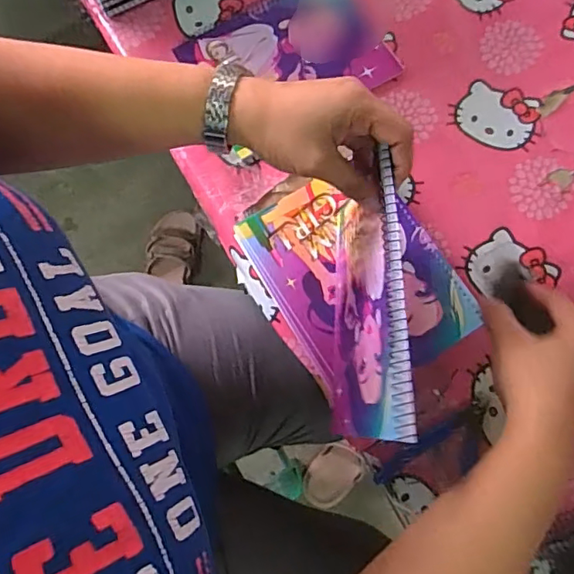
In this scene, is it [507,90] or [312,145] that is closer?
[312,145]

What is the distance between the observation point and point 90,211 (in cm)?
123.1

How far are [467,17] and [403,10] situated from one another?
7.1cm

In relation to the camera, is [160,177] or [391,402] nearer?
[391,402]

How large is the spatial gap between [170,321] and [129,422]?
0.822 feet

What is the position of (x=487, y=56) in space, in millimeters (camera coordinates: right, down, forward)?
(214, -247, 559)

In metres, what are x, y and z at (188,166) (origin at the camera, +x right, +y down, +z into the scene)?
(-0.100, -0.123, 0.539)

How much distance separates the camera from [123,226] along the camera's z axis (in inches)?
48.49

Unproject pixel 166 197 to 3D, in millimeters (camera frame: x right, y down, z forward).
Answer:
(-282, -210, 1244)

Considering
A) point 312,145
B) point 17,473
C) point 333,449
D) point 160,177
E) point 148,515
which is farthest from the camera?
point 160,177

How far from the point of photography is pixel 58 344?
0.789ft

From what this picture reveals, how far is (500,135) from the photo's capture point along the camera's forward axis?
539mm

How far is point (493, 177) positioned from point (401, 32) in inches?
7.41

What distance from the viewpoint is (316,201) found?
0.500 metres

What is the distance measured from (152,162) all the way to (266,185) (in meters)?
0.794

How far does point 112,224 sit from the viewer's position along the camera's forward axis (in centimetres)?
123.2

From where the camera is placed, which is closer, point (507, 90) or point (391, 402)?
point (391, 402)

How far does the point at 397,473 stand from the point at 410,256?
19.5 centimetres

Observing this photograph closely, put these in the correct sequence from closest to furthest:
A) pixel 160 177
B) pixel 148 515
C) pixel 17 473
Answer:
1. pixel 17 473
2. pixel 148 515
3. pixel 160 177

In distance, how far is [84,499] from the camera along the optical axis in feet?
0.707

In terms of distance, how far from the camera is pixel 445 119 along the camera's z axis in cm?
54.2

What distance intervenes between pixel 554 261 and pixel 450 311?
12.5cm

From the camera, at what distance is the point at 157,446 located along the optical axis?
26.0 cm
